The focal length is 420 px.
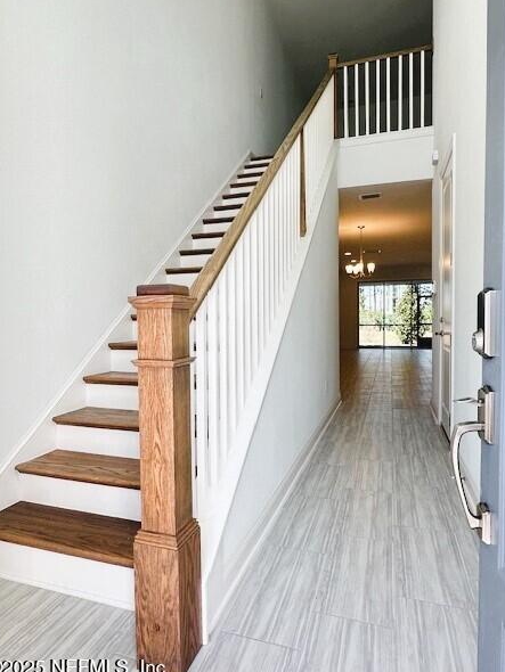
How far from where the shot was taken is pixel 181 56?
3.63m

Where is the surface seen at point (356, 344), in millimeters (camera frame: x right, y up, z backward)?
(3606, -298, -14734)

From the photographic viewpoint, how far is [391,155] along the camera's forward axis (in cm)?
455

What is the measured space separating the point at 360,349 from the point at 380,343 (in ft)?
3.17

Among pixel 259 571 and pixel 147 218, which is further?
pixel 147 218

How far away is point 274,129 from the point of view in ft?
20.9

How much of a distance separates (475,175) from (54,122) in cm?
234

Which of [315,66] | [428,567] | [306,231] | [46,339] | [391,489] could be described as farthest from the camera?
[315,66]

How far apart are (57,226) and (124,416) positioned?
109 cm

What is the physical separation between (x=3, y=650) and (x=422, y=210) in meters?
6.25

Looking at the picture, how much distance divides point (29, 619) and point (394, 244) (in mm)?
9328

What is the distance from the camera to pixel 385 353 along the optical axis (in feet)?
41.4

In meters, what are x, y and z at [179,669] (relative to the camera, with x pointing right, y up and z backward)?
(-0.23, -1.04, -1.34)

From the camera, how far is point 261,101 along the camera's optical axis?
5.76m

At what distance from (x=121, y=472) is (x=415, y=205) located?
5.25 meters

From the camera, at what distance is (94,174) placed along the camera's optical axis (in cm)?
259

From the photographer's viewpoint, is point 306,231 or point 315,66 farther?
point 315,66

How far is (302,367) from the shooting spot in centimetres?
308

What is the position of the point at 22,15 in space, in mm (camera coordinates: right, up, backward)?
(-1123, 1565, -2076)

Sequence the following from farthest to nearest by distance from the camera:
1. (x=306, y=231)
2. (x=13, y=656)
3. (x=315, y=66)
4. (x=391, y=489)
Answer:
1. (x=315, y=66)
2. (x=306, y=231)
3. (x=391, y=489)
4. (x=13, y=656)

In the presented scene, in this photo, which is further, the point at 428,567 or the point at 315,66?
the point at 315,66

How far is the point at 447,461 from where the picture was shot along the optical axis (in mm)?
3122

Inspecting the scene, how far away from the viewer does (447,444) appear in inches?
135
